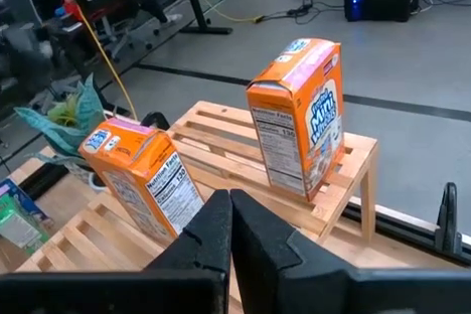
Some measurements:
Looking at this picture, how long is the orange cereal box at pixel [294, 92]? Give it in cm.
13 cm.
How far into the scene is the orange cereal box at pixel [294, 92], counting from the camera? Give it in cm.
22 cm.
